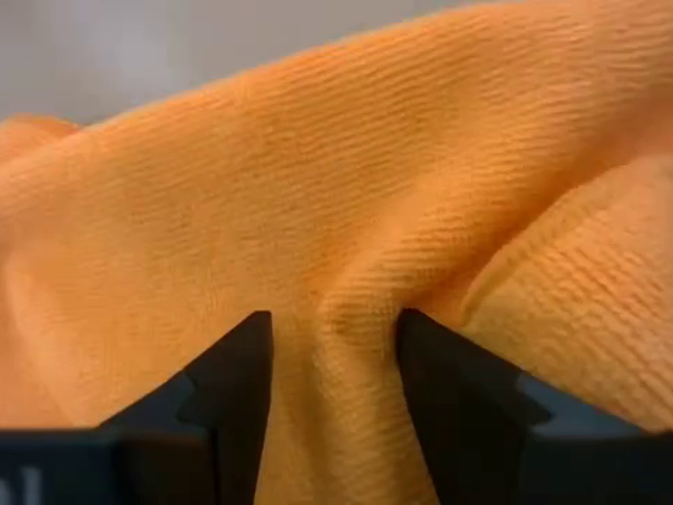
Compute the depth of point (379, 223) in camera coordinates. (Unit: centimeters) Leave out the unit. 10.5
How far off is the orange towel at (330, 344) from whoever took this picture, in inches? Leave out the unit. 4.0
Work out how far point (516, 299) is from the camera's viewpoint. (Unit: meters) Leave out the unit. 0.091
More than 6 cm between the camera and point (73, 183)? Yes.
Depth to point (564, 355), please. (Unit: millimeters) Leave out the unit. 87
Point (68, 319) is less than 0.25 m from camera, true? Yes.
